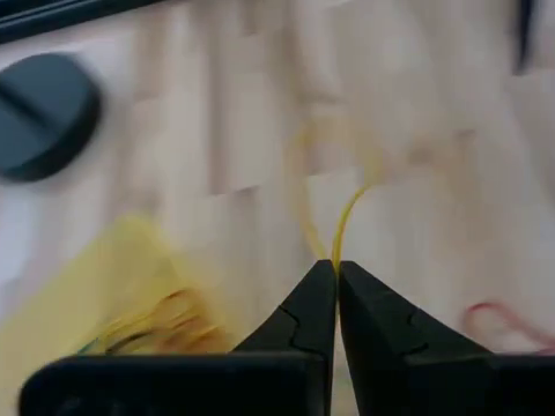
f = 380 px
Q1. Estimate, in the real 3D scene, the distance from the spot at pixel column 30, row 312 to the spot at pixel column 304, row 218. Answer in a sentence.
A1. That's roughly 246 mm.

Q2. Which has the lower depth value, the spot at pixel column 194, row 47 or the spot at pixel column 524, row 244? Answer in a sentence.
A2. The spot at pixel column 524, row 244 is nearer the lens.

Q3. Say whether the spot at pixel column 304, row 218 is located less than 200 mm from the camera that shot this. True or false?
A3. false

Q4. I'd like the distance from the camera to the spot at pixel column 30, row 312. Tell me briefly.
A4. Roughly 329 mm.

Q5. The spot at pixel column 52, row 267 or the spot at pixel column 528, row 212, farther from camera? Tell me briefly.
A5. The spot at pixel column 52, row 267.

